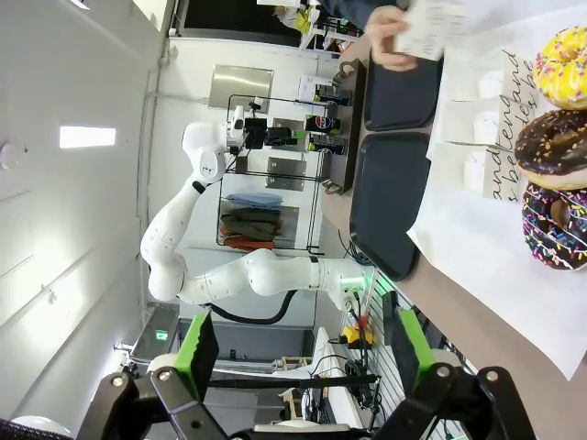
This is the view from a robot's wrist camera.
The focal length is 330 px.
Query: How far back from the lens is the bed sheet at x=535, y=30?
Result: This photo doesn't show any bed sheet.
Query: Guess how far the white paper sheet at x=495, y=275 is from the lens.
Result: 0.31 metres.
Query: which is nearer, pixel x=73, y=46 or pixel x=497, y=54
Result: Pixel x=497, y=54.
